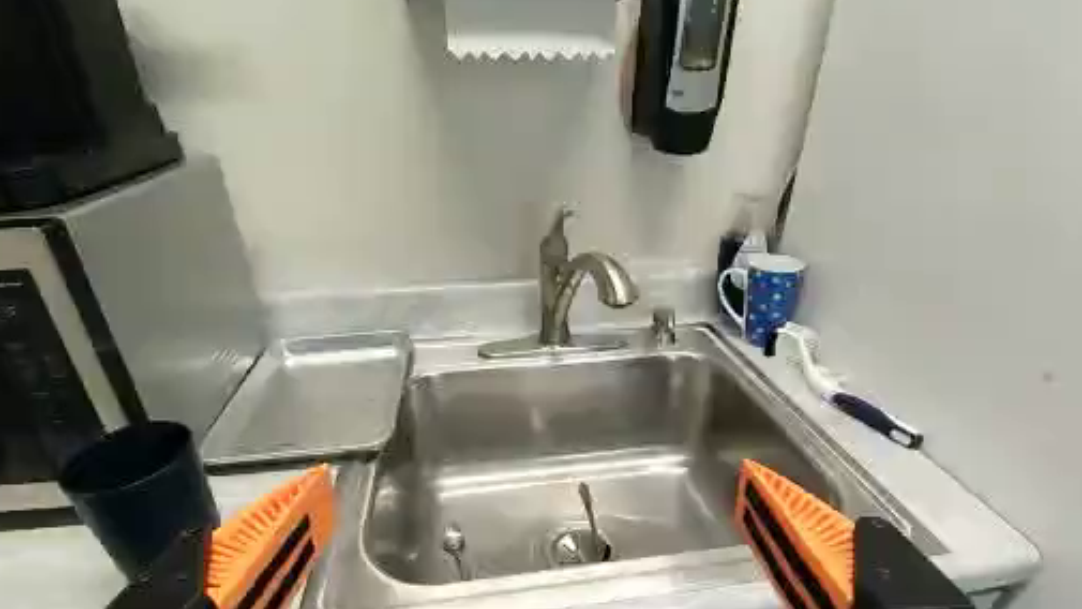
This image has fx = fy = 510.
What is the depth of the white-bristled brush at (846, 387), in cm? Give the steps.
True span ≈ 26.8 cm
Edges: (776, 331), (918, 445)
Span in pixels = √((918 − 776)² + (445 − 331)²) = 182 px
Depth = focal length × true span / span in pixels = 510 × 26.8 / 182 = 75.1 cm
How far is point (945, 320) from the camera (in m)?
0.591
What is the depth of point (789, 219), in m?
0.880
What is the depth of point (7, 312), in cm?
42.2
